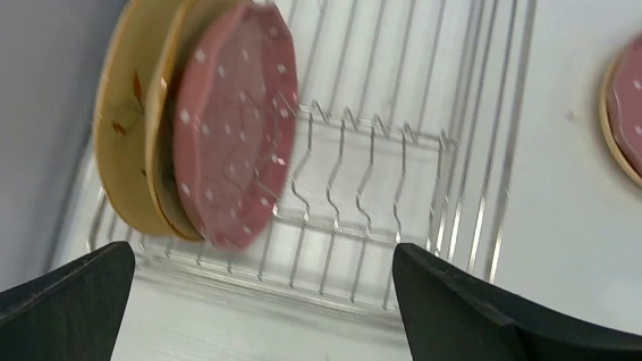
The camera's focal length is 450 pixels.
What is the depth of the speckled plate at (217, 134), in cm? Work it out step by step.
Physical size ≈ 17.2 cm
Opposite edges: (222, 247), (248, 3)
Size in the image = √((248 − 222)² + (247 − 3)²) = 245 px
Depth = focal length × physical size / size in the image = 450 × 17.2 / 245 = 31.6 cm
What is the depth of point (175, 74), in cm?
27.5
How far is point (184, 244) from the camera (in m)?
0.446
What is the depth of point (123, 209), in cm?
28.9
